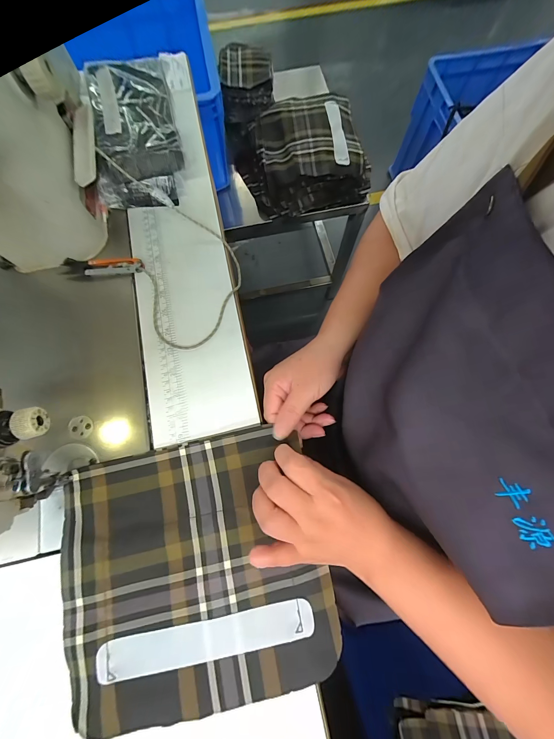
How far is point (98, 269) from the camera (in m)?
0.351
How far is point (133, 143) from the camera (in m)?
0.328
